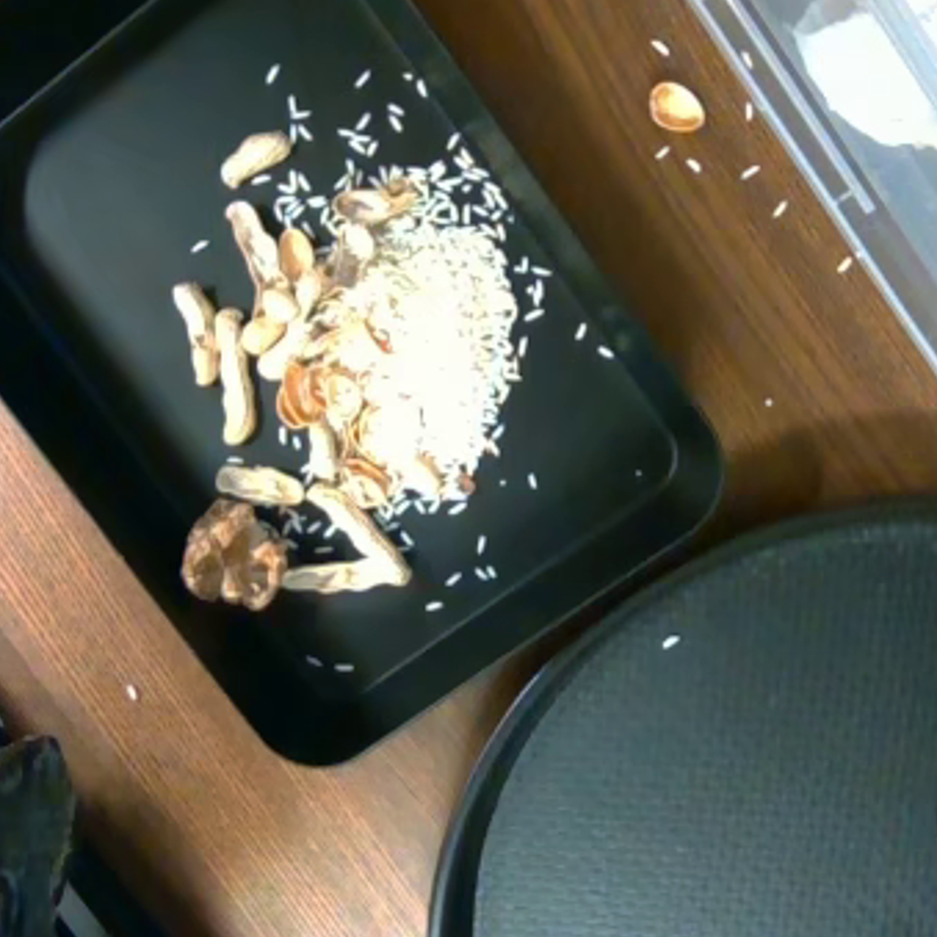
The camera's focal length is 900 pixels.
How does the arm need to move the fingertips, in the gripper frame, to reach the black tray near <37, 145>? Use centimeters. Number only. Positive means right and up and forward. [-17.6, 3.4, 27.3]
